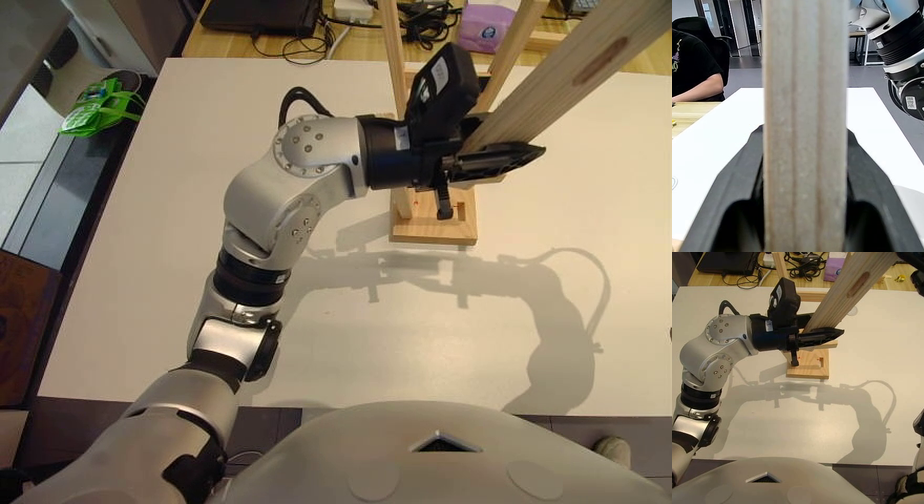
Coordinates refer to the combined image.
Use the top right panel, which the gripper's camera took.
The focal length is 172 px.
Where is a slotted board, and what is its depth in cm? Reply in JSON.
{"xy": [805, 121], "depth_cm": 5.2}
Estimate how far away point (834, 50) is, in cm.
4.9
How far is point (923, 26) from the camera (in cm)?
22.2
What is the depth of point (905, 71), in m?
0.244
